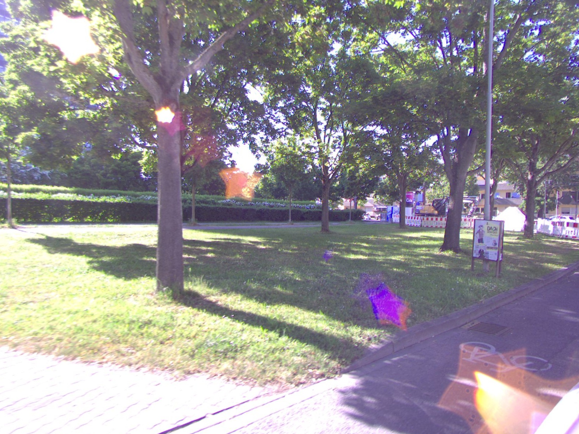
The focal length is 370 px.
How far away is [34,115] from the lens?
36.7ft

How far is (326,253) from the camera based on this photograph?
11.8 meters

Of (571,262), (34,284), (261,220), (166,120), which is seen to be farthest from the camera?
(261,220)

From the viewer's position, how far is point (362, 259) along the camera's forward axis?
10.3 m

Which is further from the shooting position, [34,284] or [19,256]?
[19,256]

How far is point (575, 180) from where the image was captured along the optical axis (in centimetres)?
5755

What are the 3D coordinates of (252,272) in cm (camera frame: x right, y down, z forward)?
(-79, 116, 793)

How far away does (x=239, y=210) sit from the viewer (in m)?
32.2

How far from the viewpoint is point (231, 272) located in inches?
308

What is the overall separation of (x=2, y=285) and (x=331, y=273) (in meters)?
6.09

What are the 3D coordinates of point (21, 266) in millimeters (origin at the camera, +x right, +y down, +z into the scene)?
(-5791, 1027, 7807)

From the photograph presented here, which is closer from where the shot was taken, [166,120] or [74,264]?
[166,120]

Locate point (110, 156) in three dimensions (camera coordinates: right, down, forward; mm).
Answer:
(-5053, -1644, 10245)

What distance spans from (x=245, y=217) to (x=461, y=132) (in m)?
24.7

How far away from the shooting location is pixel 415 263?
9.67 metres

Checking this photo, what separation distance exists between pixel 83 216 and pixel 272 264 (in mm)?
18009

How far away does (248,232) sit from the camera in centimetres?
2011

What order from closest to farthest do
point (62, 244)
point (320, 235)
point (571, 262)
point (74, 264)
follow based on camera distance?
point (74, 264) → point (571, 262) → point (62, 244) → point (320, 235)

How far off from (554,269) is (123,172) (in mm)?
39760

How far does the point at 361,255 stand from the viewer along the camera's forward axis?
37.7ft

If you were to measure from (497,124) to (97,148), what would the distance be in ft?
36.5

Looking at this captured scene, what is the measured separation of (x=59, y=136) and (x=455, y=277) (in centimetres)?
1085

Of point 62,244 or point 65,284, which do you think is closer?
point 65,284
